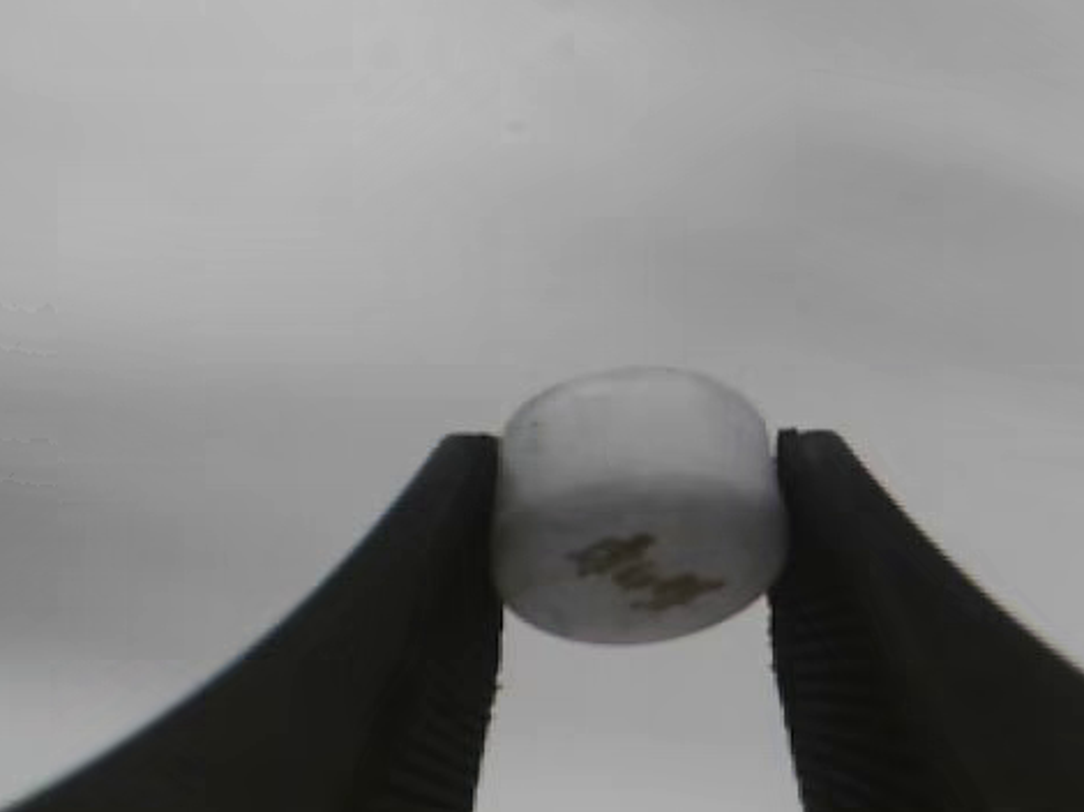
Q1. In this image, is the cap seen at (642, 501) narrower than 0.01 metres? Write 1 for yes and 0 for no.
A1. 0

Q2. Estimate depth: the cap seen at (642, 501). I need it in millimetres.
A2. approximately 99 millimetres

